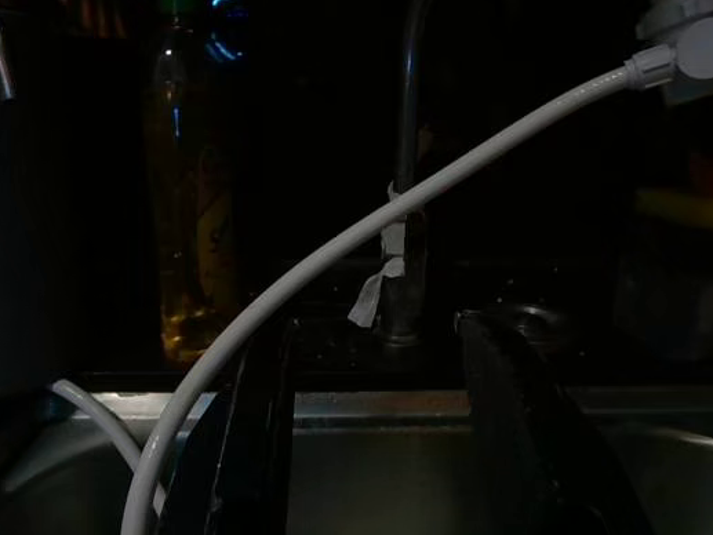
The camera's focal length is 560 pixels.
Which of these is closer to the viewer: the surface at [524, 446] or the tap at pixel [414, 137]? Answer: The surface at [524, 446] is closest.
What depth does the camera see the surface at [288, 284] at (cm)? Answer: 28.5cm.
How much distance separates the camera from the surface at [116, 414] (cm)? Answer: Approximately 38.0cm.
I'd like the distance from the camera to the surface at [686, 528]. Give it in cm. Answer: 38.8cm.
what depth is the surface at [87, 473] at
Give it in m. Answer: It's 0.357m away.
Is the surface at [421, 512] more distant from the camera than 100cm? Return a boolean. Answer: False
